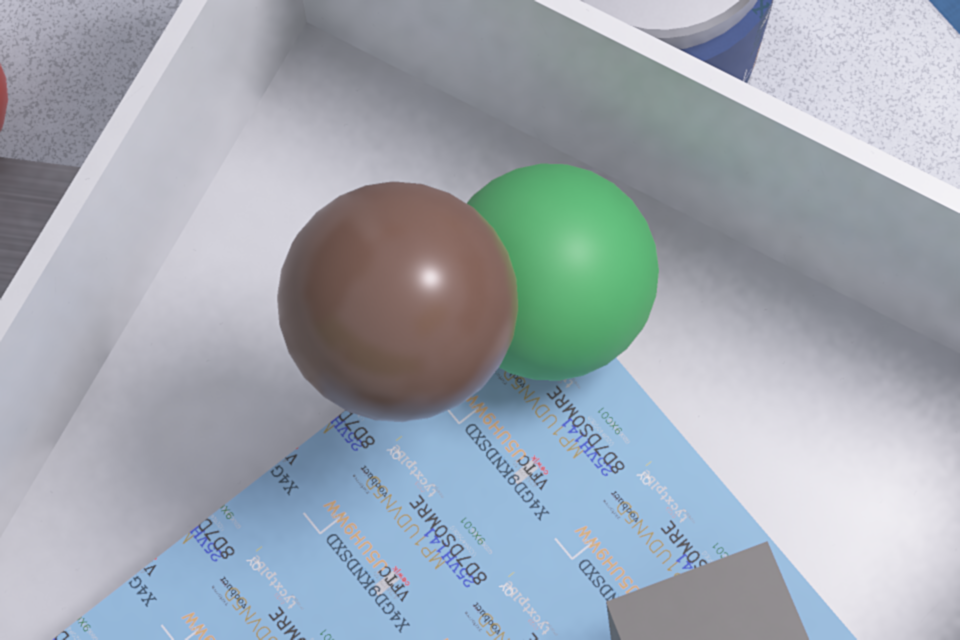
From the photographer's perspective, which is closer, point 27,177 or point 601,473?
point 601,473

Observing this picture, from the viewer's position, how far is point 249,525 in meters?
0.830

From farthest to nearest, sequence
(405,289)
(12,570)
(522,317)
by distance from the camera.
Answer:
(12,570) > (522,317) > (405,289)

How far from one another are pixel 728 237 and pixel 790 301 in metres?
0.030

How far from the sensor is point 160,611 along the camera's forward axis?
32.37 inches

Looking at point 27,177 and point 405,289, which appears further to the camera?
point 27,177

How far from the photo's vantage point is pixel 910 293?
0.844m

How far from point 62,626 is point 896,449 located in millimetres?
275

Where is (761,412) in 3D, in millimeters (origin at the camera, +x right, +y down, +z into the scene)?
(92, 30, 867)

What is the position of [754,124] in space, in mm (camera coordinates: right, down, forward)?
(81, -57, 780)

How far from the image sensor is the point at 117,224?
2.642ft

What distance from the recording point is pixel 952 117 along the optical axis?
897 millimetres

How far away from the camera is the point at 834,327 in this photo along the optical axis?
0.874 metres

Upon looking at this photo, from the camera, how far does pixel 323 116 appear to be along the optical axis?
893mm

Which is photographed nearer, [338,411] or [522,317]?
[522,317]

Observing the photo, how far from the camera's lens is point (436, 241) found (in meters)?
0.739

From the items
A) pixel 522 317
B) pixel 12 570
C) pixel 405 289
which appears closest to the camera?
pixel 405 289

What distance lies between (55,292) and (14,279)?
0.024 metres

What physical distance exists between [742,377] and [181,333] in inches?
7.27

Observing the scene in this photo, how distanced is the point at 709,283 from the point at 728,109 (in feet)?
0.361

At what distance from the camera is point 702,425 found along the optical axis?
2.839ft

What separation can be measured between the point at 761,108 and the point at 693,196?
97 mm

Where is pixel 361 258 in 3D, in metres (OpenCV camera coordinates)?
(-0.033, -0.017, 0.736)
